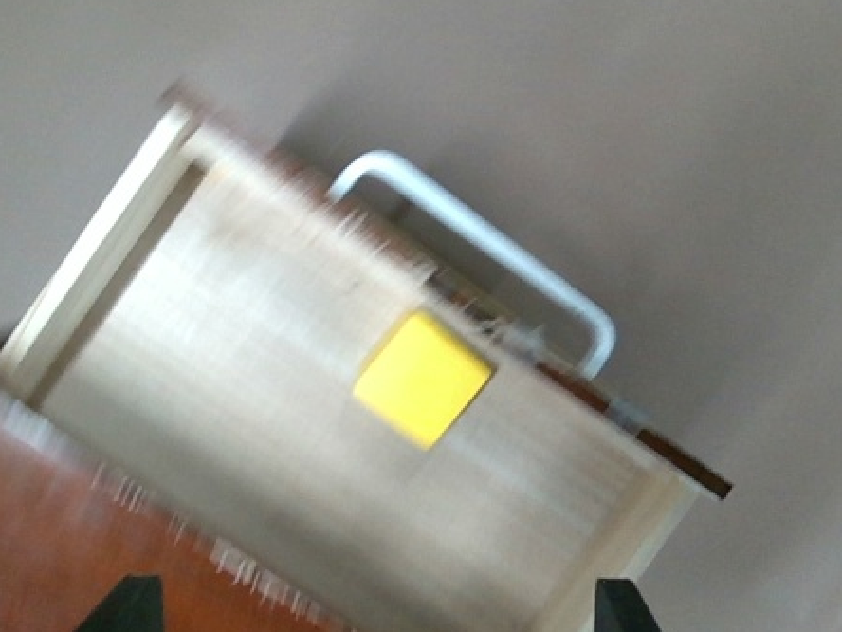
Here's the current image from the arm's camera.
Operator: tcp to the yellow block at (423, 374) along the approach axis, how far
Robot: approximately 21.7 cm
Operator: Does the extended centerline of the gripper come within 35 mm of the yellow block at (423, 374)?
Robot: yep
